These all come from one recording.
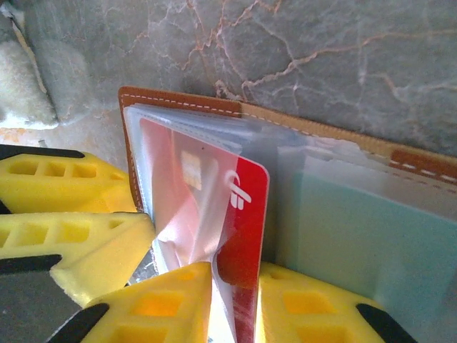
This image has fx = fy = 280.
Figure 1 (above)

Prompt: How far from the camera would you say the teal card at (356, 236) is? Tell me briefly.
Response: 6.3 cm from the camera.

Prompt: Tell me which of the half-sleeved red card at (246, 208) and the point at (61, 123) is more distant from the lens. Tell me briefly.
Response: The point at (61, 123).

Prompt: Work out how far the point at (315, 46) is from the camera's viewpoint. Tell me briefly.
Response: The point at (315, 46) sits about 6.1 cm away.

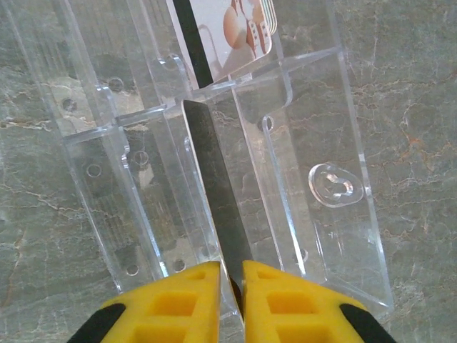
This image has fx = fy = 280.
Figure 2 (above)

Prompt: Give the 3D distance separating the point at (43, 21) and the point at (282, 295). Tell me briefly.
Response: Estimated: 16.9 cm.

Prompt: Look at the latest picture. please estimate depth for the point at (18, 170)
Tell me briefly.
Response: It's roughly 14.2 cm from the lens.

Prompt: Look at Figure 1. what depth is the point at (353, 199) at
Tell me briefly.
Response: 6.1 cm, roughly.

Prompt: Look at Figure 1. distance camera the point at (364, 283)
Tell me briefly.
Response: That's 6.5 cm.

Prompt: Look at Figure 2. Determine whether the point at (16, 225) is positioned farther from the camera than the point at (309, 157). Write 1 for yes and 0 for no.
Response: 0

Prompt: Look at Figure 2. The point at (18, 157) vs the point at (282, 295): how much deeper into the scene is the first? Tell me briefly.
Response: The point at (18, 157) is farther by 7.1 cm.

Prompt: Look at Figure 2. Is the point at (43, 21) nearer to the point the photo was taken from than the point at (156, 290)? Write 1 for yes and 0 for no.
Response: 0

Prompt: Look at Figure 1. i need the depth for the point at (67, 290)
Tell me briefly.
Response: It's about 9.1 cm away.

